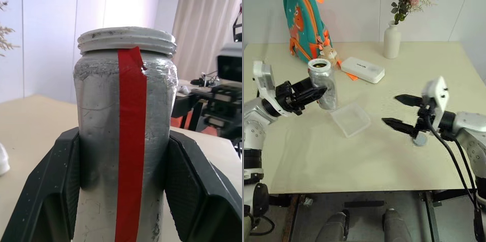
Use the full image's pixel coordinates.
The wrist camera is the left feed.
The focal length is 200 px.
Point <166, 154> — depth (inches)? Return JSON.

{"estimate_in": 3.3}

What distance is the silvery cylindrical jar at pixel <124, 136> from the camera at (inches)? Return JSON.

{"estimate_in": 2.9}

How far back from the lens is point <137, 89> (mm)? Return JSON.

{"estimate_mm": 70}

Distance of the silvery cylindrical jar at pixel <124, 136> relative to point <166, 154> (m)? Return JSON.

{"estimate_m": 0.022}

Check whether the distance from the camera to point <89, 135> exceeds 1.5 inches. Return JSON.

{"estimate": true}

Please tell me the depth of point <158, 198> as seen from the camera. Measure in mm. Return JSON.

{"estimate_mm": 85}

